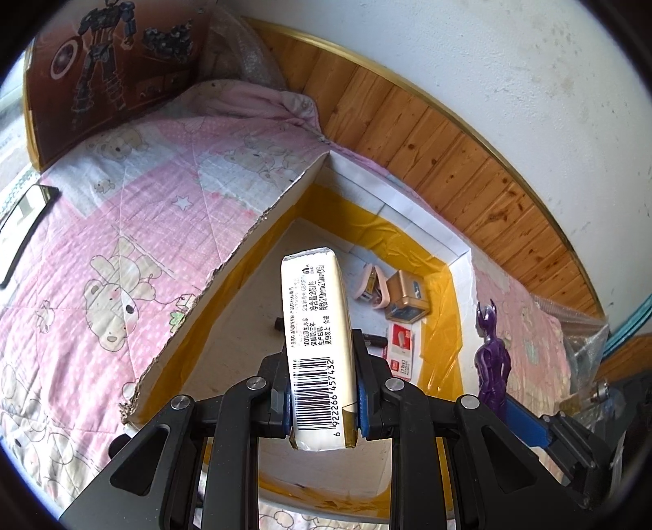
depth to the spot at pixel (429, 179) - 22 inches
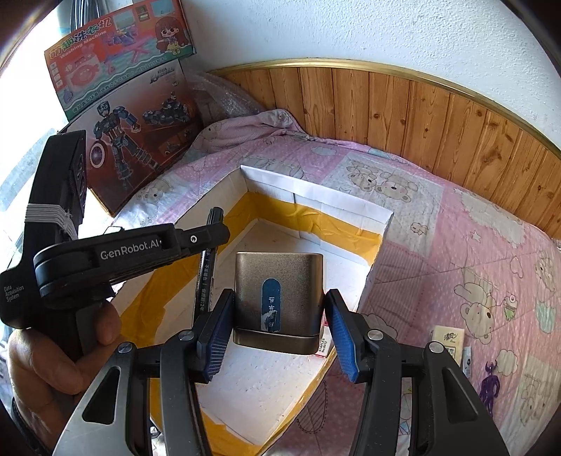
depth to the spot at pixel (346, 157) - 19 inches
